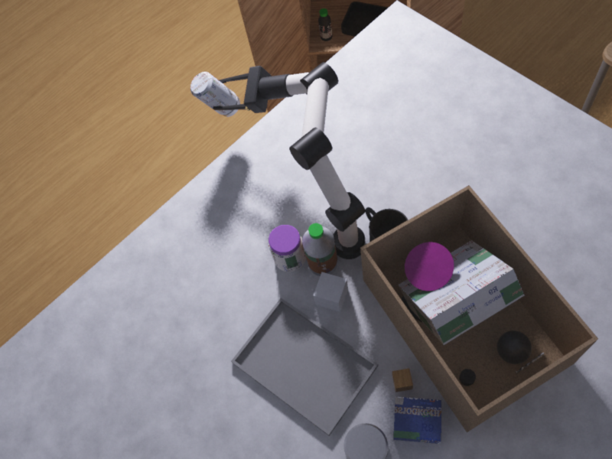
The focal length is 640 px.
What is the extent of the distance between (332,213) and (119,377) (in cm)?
58.3

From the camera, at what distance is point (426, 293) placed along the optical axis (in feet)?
4.17

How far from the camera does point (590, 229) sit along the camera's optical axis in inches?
55.85

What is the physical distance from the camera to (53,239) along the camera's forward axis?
8.335 feet

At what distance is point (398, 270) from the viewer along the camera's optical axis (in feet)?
4.67

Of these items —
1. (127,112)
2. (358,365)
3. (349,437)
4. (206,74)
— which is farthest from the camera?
(127,112)

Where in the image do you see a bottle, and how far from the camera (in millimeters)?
(320, 249), 1330 millimeters

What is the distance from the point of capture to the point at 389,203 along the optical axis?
1.50 m

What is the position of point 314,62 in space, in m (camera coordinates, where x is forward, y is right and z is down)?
(2.673, 0.037, -0.694)

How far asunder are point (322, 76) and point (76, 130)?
1.76 m

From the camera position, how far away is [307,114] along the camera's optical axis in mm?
1273

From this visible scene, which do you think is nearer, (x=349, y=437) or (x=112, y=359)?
(x=349, y=437)

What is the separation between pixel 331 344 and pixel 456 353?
0.26 m

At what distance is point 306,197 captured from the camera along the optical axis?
5.038 ft

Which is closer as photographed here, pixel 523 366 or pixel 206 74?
pixel 523 366

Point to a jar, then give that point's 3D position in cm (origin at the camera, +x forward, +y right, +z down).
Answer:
(213, 93), at (146.1, -20.9, -30.8)

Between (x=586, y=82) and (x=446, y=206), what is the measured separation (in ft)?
5.32

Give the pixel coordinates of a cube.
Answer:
[402,380]

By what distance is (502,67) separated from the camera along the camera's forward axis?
5.390 ft

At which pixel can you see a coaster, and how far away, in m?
[429, 266], 1.279 m

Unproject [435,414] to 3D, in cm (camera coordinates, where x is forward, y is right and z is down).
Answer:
(125.0, 25.2, 35.9)
